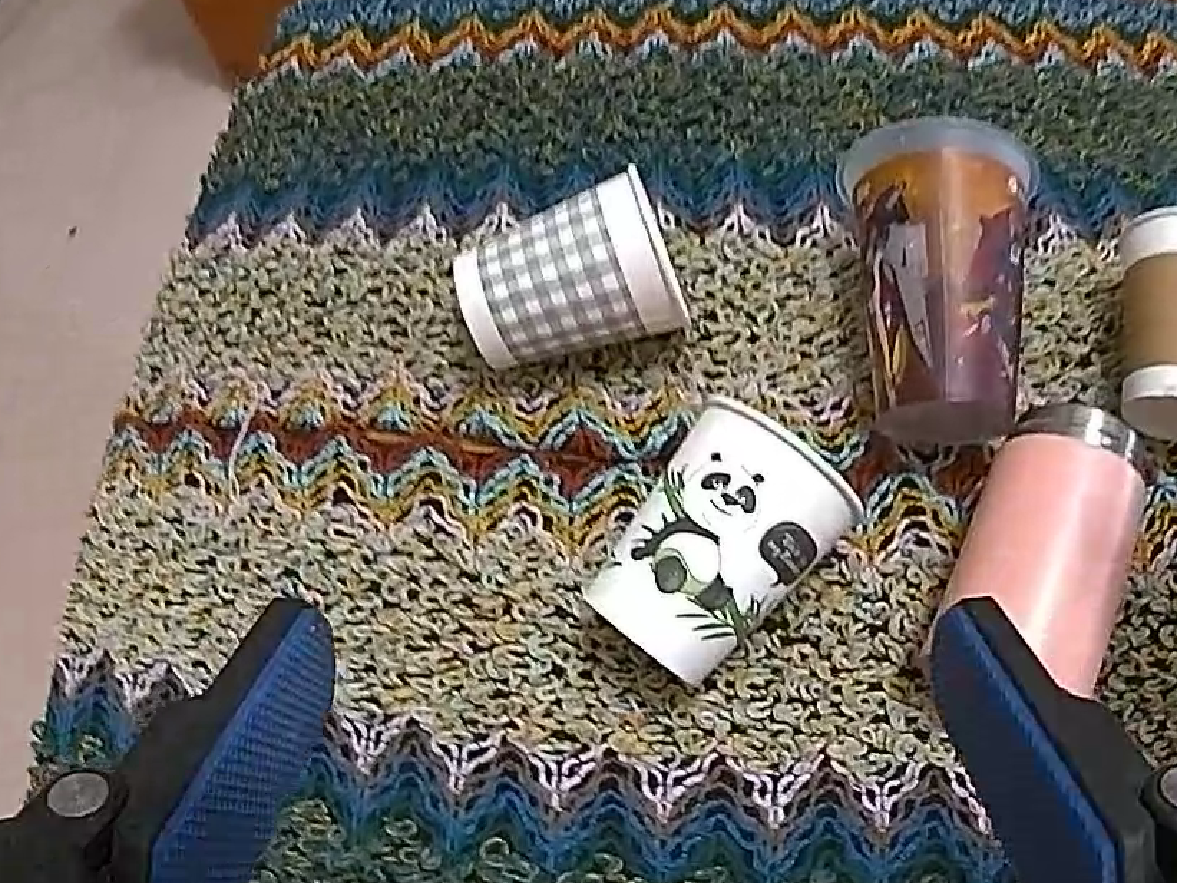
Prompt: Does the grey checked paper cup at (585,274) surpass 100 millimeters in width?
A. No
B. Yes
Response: A

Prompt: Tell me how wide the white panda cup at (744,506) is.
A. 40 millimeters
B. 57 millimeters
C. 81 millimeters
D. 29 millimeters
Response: B

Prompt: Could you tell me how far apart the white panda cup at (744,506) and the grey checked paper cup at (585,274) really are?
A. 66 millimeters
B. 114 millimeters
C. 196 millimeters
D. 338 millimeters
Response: B

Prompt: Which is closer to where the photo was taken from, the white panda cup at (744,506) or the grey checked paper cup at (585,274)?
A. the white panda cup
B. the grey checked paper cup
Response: A

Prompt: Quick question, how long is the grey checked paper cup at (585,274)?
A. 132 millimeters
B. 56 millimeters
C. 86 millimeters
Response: C

